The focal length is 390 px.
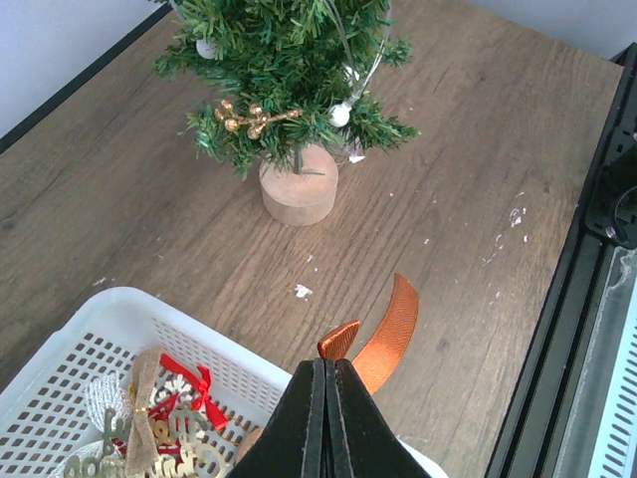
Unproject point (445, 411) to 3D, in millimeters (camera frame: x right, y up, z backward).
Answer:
(131, -180, -412)

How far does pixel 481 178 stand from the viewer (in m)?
0.539

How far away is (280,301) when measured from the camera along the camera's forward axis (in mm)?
453

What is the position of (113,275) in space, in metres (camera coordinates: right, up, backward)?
(-0.246, -0.039, -0.457)

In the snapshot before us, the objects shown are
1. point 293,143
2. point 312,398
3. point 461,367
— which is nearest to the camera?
point 312,398

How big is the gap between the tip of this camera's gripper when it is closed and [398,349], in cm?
3.0

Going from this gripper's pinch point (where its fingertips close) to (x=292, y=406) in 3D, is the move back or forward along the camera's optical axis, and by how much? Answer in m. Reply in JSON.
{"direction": "back", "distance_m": 0.027}

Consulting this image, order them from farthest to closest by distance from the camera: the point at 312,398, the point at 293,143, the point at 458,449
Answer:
1. the point at 458,449
2. the point at 293,143
3. the point at 312,398

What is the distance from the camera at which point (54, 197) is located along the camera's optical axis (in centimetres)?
49.6

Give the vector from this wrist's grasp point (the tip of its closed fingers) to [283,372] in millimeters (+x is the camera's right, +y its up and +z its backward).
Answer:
(-33, -72, -223)

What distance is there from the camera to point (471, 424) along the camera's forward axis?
40.8cm

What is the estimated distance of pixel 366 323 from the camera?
1.468 ft

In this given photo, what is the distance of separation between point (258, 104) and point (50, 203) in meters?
0.381

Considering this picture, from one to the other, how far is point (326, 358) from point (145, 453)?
0.339 meters

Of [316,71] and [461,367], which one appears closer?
[316,71]

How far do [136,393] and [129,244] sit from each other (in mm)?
187

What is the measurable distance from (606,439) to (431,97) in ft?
1.607

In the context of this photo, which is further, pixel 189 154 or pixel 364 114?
pixel 189 154

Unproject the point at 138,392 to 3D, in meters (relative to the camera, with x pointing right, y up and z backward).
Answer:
(-0.174, -0.143, -0.367)

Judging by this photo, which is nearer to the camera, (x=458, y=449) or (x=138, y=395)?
(x=138, y=395)

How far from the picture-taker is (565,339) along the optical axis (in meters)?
0.451

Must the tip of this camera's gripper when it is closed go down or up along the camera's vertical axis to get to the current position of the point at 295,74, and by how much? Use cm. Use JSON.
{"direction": "up", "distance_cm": 14.8}

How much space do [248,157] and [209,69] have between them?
0.205 ft

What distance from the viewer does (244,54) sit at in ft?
0.811

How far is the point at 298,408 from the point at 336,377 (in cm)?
1.5

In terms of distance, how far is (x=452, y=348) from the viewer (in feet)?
1.446

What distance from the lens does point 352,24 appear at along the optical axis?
0.814ft
